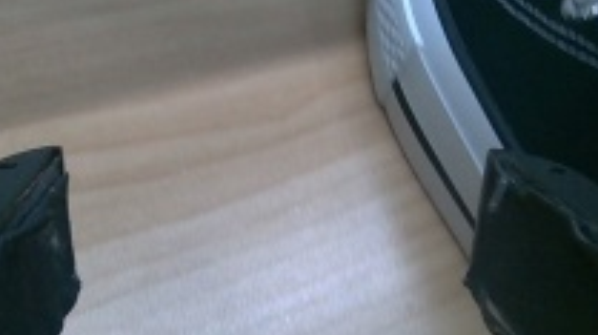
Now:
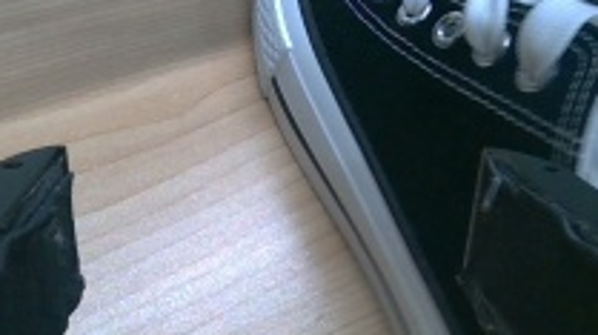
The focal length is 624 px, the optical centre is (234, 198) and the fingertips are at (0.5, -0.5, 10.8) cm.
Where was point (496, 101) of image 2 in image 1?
out of view
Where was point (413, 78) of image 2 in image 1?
[588, 82]
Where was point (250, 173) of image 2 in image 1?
[362, 189]
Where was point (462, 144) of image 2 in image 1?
out of view
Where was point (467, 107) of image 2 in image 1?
out of view
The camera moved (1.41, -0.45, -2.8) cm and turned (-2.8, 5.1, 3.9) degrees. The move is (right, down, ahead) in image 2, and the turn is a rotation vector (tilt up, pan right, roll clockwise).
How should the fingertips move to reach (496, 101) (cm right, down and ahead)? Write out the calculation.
In image 1: out of view, so can't triangulate
Depth by eye ≈ 15.6 cm
Right of the camera = (x - centre x) * depth / focal length = (496 - 234) * 15.6 / 624 = 6.5 cm
Down from the camera = (y - centre y) * depth / focal length = (101 - 198) * 15.6 / 624 = -2.4 cm
Offset = (right, down, depth) - fingertips = (6.5, -2.4, 15.6) - (0.5, -0.5, 10.8) = (6.0, -1.9, 4.8) cm
Between the fingers? no
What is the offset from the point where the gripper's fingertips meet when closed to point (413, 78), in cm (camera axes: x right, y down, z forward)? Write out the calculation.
In image 1: (588, 82)
Lens distortion: small
Without the rotation = (588, 82) rotated by (2.8, -5.1, -3.9) degrees = (512, 35)
Disparity in x = 512 - 413 = 99 px
Pixels from centre = 512 - 234 = 278 px
Depth = (focal length * move right - pixels from centre * move ahead) / disparity = (624 * 1.41 - 278 * (-2.8)) / 99 = (879.84 - (-778.4)) / 99 = 1658.24 / 99 = 16.7 cm
Right of the camera = (x - centre x) * depth / focal length = (413 - 234) * 16.7 / 624 = 4.8 cm
Down from the camera = (y - centre y) * depth / focal length = (78 - 198) * 16.7 / 624 = -3.2 cm
Offset = (right, down, depth) - fingertips = (4.8, -3.2, 16.7) - (0.5, -0.5, 10.8) = (4.3, -2.7, 5.9) cm
Between the fingers? no
